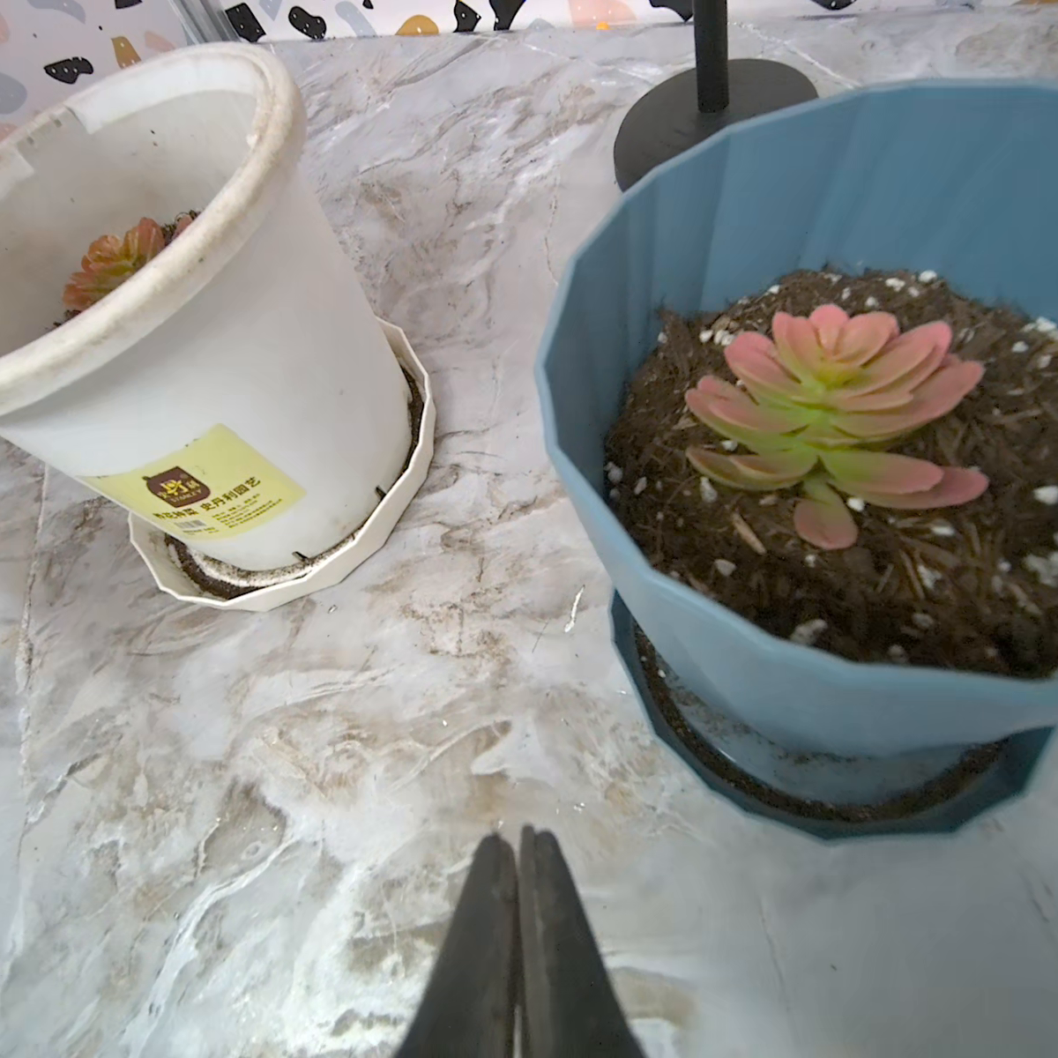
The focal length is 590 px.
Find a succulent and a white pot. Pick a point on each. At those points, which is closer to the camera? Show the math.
Succulent: pixel (846, 383), depth ≈ 13.2 cm
White pot: pixel (218, 394), depth ≈ 19.2 cm
Depths: 13.2 < 19.2
Closer to the camera: succulent
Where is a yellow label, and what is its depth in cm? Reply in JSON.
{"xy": [212, 490], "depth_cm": 22.0}
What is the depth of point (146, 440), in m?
0.193
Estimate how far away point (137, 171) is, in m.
0.260
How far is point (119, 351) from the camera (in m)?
0.159
